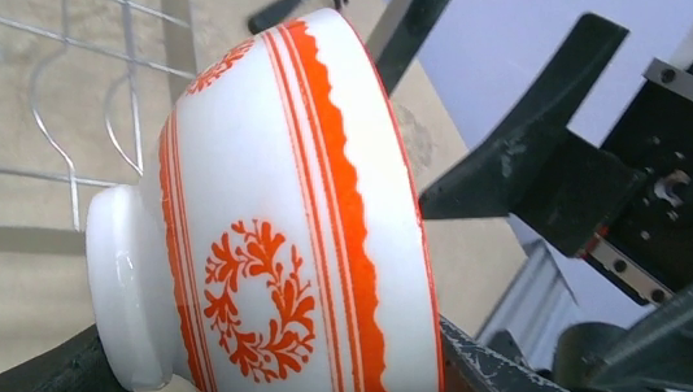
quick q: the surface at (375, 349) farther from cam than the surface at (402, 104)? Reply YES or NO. NO.
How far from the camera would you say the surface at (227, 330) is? 3.6 in.
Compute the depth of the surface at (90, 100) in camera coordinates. 13.2 in.
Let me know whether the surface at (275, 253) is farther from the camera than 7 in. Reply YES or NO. NO.
